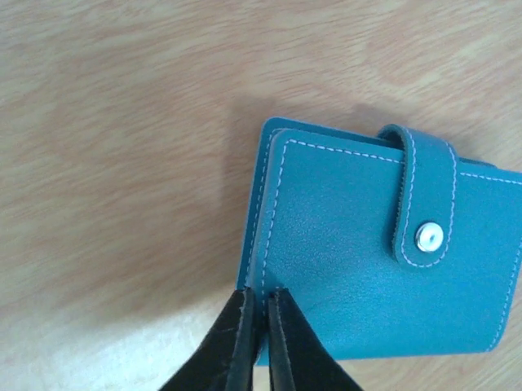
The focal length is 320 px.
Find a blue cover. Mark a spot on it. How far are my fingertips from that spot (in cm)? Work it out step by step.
Where the fingertips would meet: pixel (260, 306), depth ≈ 9.5 cm
Blue cover: pixel (341, 199), depth ≈ 9.0 cm
Forward = object depth − fingertip depth = 9.0 − 9.5 = -0.5 cm
Right of the fingertips ≈ 2.2 cm
Down from the fingertips ≈ -3.2 cm
Total distance = √(forward² + right² + down²) = √((-0.5)² + 2.2² + (-3.2)²) = 3.9 cm
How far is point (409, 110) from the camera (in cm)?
12.0
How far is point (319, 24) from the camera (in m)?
0.105
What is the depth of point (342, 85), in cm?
11.0
